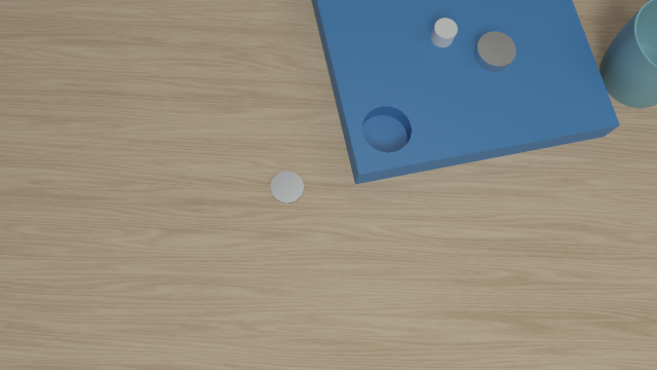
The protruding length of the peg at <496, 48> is 10 millimetres.
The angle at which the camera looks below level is 73°.
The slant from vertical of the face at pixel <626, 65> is 3°.
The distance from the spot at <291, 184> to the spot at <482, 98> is 161 millimetres.
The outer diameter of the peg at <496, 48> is 30 millimetres.
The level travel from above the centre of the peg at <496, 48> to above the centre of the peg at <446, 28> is 42 millimetres.
